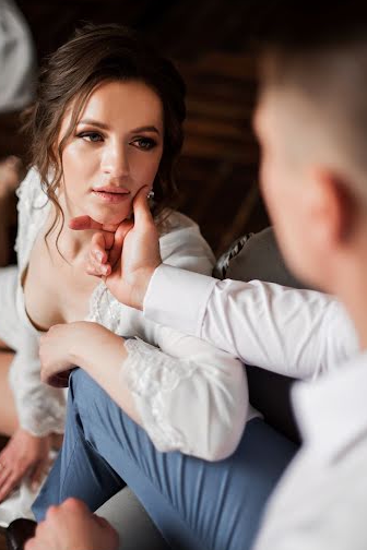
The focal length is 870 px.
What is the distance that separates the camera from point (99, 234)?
4.02 feet

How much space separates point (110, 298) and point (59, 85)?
1.11 feet

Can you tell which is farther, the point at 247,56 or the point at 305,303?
the point at 247,56

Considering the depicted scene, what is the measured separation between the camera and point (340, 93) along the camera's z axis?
2.23ft

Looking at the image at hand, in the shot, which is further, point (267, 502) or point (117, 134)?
point (117, 134)

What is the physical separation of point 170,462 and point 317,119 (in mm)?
517

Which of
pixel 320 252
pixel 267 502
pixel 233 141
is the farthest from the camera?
pixel 233 141

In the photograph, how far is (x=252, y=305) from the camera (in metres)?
1.11

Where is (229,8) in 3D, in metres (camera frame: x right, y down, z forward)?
(0.16, -0.94, 3.04)

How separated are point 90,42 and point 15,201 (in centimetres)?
77

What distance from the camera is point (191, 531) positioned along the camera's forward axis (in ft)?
3.45

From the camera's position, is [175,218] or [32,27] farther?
[32,27]

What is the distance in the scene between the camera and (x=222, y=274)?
131cm

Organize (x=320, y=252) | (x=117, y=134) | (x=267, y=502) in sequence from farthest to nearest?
(x=117, y=134) → (x=267, y=502) → (x=320, y=252)

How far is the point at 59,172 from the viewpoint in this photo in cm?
140

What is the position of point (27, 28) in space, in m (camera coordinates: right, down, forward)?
(-0.49, -0.77, 2.70)

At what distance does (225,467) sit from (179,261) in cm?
38

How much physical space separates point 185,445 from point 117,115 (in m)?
0.51

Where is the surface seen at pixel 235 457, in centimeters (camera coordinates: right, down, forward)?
(6, 22, 106)

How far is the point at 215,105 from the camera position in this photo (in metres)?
2.57

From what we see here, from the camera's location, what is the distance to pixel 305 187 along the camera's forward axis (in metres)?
0.73

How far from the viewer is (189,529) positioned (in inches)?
41.5

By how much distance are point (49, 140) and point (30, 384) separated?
45 cm
